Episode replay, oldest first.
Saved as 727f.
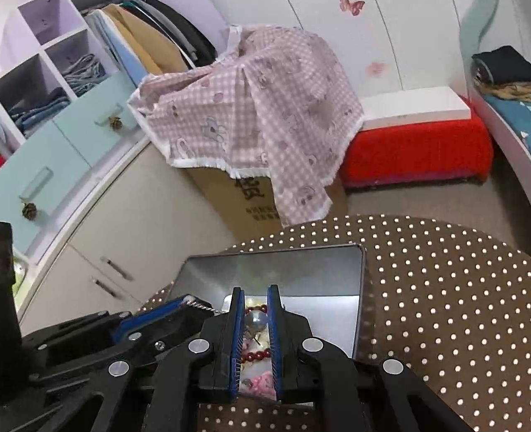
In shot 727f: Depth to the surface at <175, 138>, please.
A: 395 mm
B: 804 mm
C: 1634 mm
B: 804 mm
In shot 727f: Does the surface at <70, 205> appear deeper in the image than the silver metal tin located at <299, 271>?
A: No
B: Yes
B: Yes
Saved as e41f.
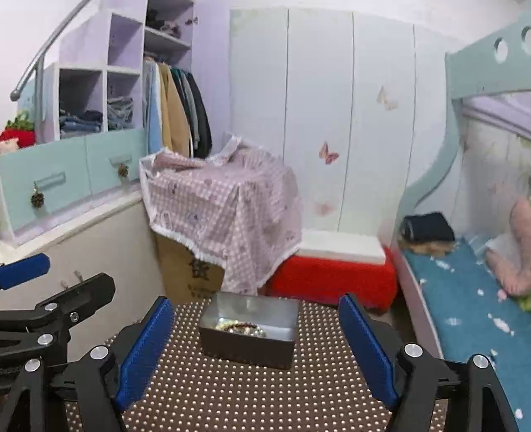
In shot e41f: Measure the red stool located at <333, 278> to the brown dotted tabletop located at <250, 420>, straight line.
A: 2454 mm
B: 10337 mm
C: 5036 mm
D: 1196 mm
D: 1196 mm
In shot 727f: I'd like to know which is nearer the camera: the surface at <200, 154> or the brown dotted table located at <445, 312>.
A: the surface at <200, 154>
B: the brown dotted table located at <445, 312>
B: the brown dotted table located at <445, 312>
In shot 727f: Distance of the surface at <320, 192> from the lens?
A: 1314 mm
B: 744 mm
B: 744 mm
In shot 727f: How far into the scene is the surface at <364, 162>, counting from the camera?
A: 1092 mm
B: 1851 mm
A: 1092 mm
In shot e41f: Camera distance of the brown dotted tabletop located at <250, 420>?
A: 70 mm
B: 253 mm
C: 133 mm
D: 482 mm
B: 253 mm
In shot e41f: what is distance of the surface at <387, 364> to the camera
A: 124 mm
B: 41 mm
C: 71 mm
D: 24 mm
C: 71 mm
